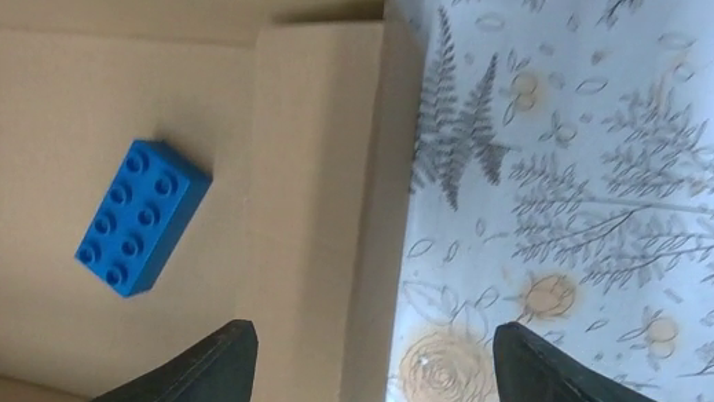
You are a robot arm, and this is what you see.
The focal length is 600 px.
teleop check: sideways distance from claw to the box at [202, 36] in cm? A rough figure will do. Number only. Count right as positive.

-7

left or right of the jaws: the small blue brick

left

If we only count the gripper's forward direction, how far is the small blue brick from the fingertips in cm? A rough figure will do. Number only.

10

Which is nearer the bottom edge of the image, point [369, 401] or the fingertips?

point [369, 401]

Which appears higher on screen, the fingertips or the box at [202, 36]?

the box at [202, 36]

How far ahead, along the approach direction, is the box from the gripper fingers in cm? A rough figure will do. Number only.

15

